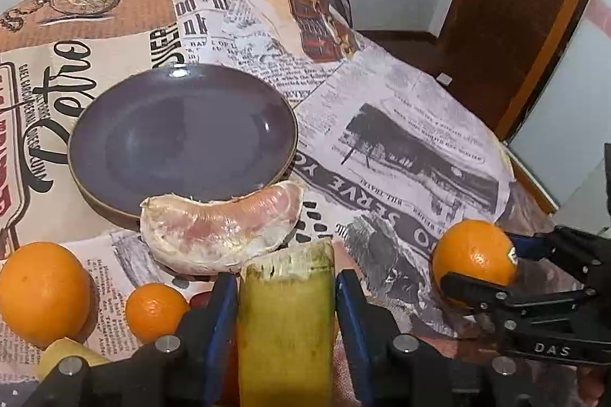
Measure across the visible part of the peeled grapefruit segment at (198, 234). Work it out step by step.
Real size ~ 9.6 cm
Edge pixels: (143, 241), (296, 223)
Size in pixels = sqrt((296 - 143)**2 + (241 - 223)**2) = 154 px
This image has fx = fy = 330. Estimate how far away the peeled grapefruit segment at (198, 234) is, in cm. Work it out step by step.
Depth = focal length * real size / size in pixels = 330 * 9.6 / 154 = 20.6 cm
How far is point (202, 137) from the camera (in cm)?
27.8
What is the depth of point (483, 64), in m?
1.695
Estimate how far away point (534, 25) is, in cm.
128.1
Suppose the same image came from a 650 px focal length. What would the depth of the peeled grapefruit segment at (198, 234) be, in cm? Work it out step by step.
Depth = focal length * real size / size in pixels = 650 * 9.6 / 154 = 40.5 cm
